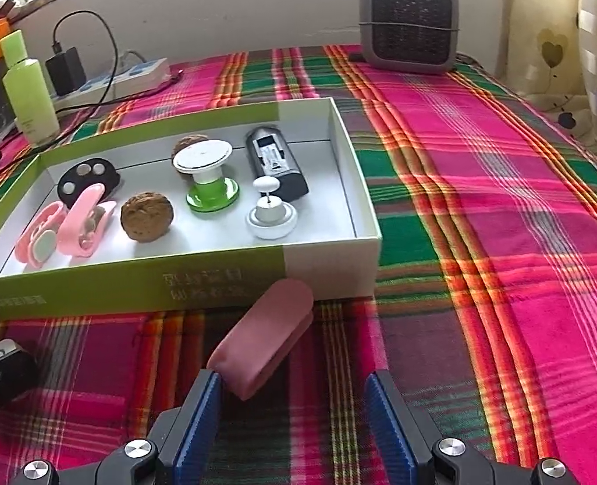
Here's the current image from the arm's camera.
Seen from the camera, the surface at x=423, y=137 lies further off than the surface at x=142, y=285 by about five inches.
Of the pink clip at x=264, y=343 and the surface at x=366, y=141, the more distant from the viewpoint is the surface at x=366, y=141.
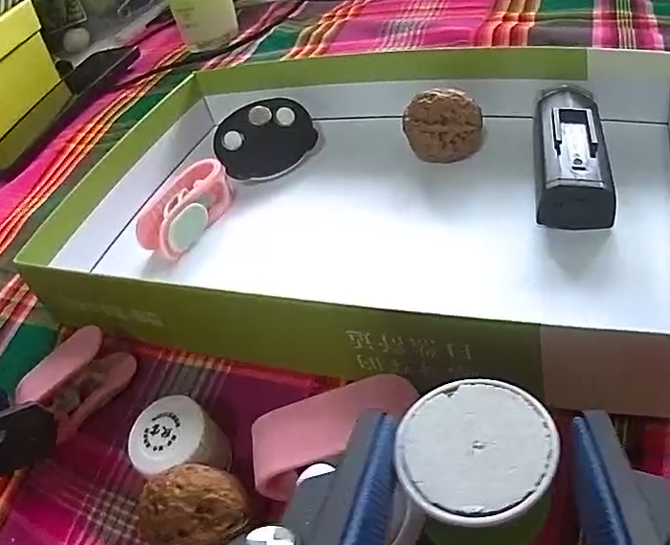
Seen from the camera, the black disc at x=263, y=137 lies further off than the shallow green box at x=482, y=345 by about five inches.
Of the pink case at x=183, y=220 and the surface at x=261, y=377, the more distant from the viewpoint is the pink case at x=183, y=220.
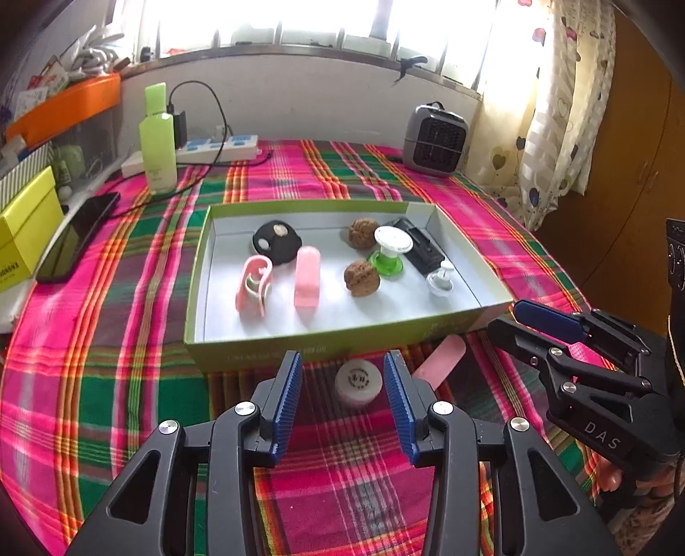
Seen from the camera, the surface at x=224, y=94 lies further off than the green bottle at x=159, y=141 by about seven inches.
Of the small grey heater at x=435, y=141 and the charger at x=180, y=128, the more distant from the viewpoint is the small grey heater.
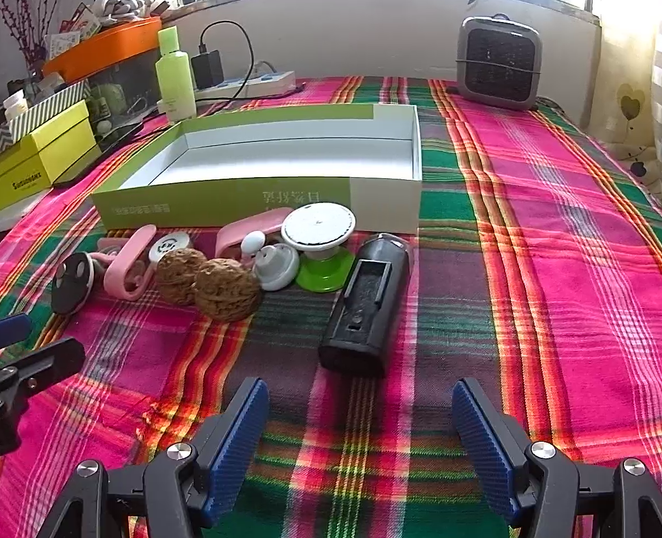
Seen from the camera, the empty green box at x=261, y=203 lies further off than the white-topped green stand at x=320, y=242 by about two inches.
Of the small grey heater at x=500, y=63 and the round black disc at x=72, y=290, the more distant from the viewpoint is the small grey heater.
